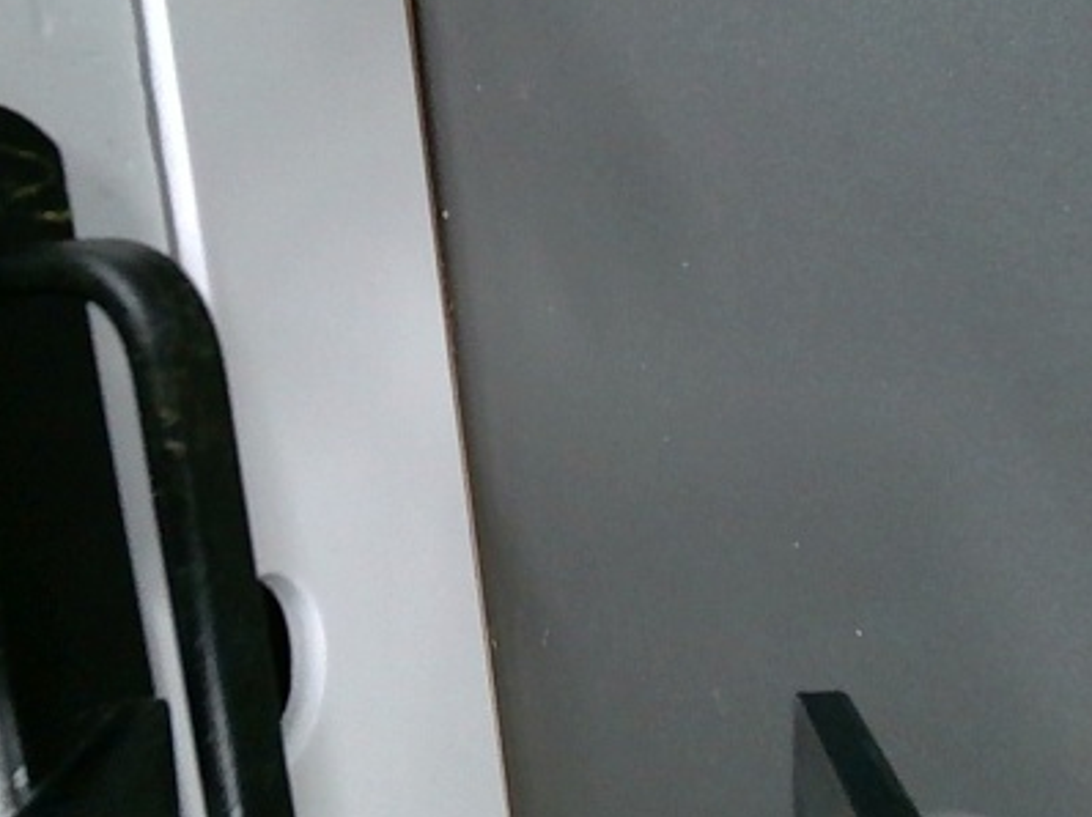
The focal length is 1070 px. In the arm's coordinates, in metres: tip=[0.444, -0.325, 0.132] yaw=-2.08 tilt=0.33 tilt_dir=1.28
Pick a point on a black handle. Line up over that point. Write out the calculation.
Black handle: pixel (190, 516)
Where the gripper would land: (679, 505)
Gap right in the image ≈ -0.034 m
Gap up in the image ≈ 0.044 m
Image right, in the arm's axes = (cos(yaw), sin(yaw)) = (cos(-2.08), sin(-2.08)) = (-0.487, -0.873)
Image up, in the arm's axes = (-sin(yaw), cos(yaw)) = (0.873, -0.487)
Move = gap right × image right + gap up × image up = -0.034 × (-0.487, -0.873) + 0.044 × (0.873, -0.487) = (0.055, 0.008) m
Target = tip + move = (0.444, -0.325) + (0.055, 0.008) = (0.499, -0.317) m
Length of the move = √(0.055² + 0.008²) = 0.056 m
Lined up already (within 0.02 m)? 0.056 ≥ 0.02, so no
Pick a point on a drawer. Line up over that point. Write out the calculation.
Drawer: pixel (314, 379)
Where the gripper would land: (679, 505)
Gap right in the image ≈ -0.064 m
Gap up in the image ≈ 0.048 m
Image right, in the arm's axes = (cos(yaw), sin(yaw)) = (cos(-2.08), sin(-2.08)) = (-0.487, -0.873)
Image up, in the arm's axes = (-sin(yaw), cos(yaw)) = (0.873, -0.487)
Move = gap right × image right + gap up × image up = -0.064 × (-0.487, -0.873) + 0.048 × (0.873, -0.487) = (0.073, 0.032) m
Target = tip + move = (0.444, -0.325) + (0.073, 0.032) = (0.517, -0.293) m
Length of the move = √(0.073² + 0.032²) = 0.080 m
Lined up already (within 0.02 m)? 0.080 ≥ 0.02, so no
